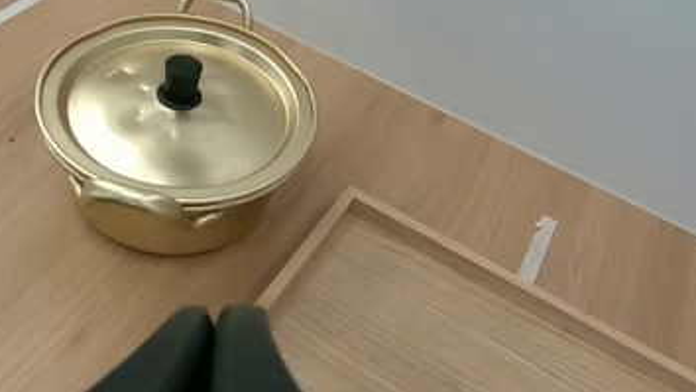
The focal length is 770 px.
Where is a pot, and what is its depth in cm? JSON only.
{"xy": [175, 117], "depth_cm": 44.9}
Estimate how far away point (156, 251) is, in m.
0.460
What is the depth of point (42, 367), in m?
0.402
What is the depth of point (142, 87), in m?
0.465
